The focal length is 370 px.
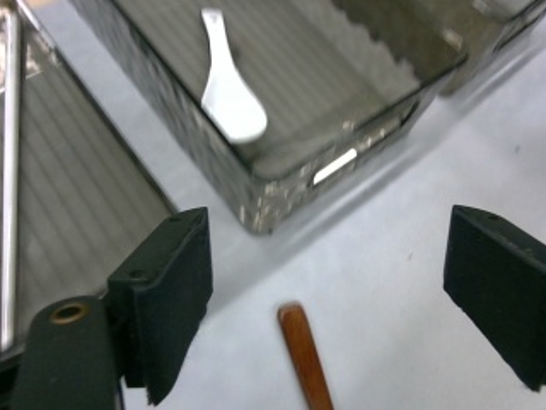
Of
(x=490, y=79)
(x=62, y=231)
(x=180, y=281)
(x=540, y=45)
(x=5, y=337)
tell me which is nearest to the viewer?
(x=180, y=281)

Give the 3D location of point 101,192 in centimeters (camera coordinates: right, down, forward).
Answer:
(-10.3, -0.8, 23.2)

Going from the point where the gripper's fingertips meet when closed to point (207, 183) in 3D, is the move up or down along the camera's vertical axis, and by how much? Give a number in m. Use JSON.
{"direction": "up", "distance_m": 0.021}

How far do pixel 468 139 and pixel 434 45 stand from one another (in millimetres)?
92

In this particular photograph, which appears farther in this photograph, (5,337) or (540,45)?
(540,45)

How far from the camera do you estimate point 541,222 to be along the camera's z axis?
0.256 meters

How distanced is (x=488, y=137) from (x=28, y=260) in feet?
1.065

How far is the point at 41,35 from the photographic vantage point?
272 millimetres

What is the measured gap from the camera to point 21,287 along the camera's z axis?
0.677 feet

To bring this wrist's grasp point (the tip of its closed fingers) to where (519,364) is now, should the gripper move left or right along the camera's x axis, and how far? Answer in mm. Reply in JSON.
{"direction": "right", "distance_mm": 33}

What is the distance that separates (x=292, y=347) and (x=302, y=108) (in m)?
0.165

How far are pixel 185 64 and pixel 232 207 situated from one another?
0.121 m

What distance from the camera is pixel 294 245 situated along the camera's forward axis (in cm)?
23.1

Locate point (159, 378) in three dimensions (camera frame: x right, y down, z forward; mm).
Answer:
(-21, 33, 72)

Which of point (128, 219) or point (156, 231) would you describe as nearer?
point (156, 231)

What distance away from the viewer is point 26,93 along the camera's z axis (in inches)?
9.98

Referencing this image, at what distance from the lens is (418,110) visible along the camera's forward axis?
228 millimetres

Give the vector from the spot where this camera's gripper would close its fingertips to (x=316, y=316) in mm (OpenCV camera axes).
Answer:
(8, 58, 103)

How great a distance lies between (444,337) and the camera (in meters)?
0.218

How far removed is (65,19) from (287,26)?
0.541ft

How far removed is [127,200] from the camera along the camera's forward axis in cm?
23.1

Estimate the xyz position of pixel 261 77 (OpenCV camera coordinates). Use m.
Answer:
(-0.008, -0.095, 0.278)

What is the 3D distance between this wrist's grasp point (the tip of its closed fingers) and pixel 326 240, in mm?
124

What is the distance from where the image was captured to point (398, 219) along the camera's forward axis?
9.67 inches

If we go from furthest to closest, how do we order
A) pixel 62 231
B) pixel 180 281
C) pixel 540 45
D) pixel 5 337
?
pixel 540 45 > pixel 62 231 > pixel 5 337 > pixel 180 281

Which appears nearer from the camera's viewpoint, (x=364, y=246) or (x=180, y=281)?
(x=180, y=281)

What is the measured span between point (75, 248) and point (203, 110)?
0.114m
